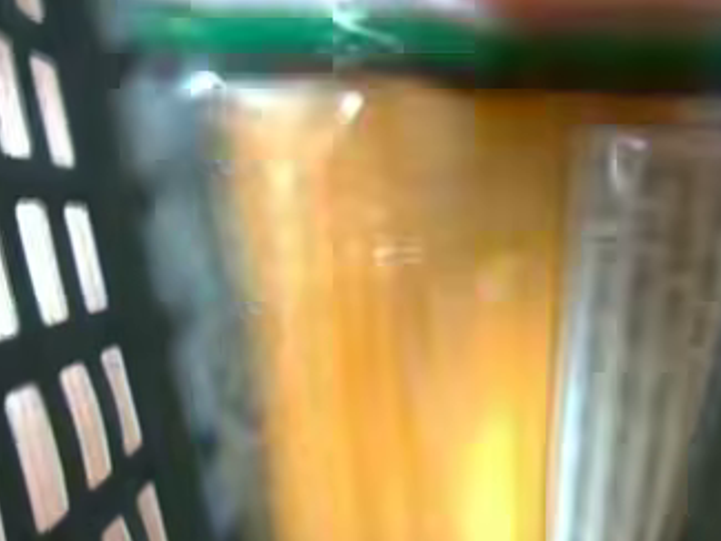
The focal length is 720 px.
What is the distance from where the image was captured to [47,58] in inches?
7.52

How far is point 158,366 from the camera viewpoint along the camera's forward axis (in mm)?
215

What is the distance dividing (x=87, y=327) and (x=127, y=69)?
3.58 inches

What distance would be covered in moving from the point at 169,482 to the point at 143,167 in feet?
0.311

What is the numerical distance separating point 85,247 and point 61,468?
0.057m

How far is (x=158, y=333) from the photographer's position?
22.0 centimetres

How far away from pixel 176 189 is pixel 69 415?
94mm

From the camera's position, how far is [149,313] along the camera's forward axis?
217 mm

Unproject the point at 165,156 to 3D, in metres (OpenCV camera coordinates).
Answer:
(-0.060, -0.036, 0.240)

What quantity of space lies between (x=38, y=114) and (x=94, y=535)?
9.8 cm

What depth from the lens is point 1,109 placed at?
6.57 inches

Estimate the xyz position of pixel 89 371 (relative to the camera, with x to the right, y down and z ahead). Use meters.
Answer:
(-0.062, 0.024, 0.178)

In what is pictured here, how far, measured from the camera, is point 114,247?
0.206m

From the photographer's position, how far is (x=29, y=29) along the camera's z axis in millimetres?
185

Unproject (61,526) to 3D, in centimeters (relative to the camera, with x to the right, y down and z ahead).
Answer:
(-5.9, 5.1, 15.3)

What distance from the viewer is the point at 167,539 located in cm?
19.8

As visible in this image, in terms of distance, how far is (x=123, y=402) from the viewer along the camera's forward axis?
0.191 metres
